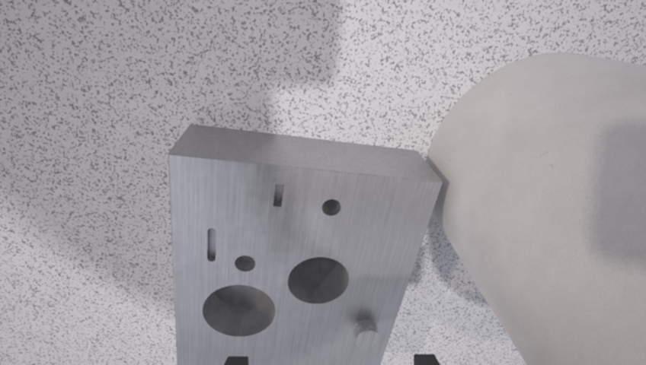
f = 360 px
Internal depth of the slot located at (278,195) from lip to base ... 6 mm
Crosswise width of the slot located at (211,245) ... 4 mm
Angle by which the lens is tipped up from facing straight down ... 28°
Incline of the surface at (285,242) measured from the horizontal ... 0°
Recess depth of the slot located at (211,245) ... 4 mm
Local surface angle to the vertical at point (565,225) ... 0°
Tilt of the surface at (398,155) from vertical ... 0°
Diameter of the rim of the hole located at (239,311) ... 41 mm
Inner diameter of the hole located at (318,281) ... 34 mm
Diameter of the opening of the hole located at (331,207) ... 10 mm
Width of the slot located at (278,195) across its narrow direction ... 4 mm
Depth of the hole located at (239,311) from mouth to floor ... 23 mm
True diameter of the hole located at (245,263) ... 11 mm
